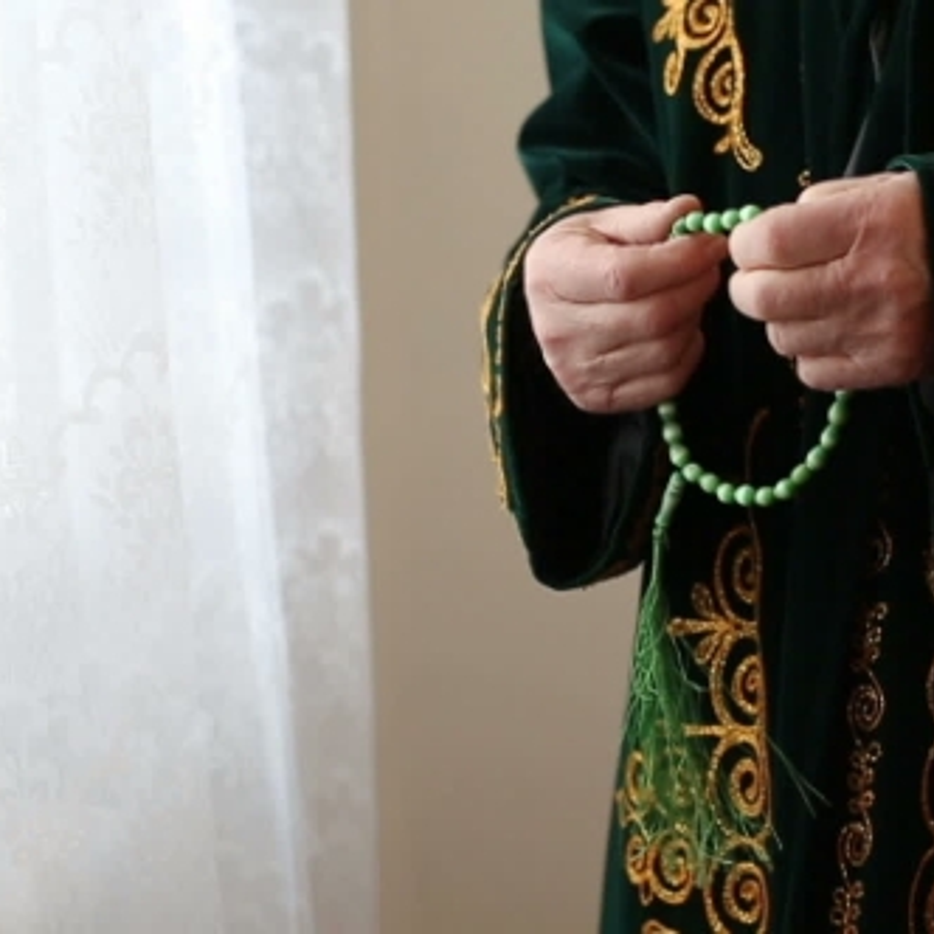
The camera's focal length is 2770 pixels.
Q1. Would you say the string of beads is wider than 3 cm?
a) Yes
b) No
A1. a

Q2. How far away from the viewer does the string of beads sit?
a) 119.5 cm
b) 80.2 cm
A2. a

